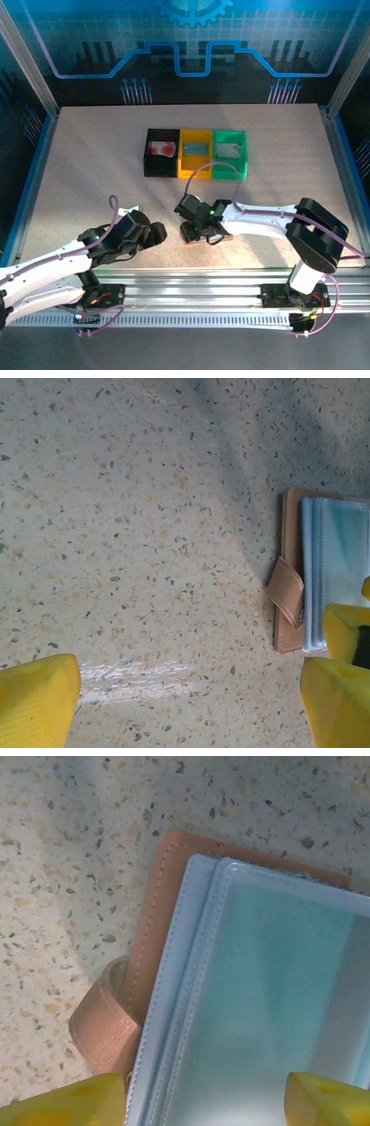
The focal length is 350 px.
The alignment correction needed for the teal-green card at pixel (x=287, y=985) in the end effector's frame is 0.9 inches right and 0.9 inches up.
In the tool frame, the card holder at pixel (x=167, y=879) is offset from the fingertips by 0.5 inches left, 1.9 inches up and 1.6 inches forward.
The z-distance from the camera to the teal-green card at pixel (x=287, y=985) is 3.9 inches.
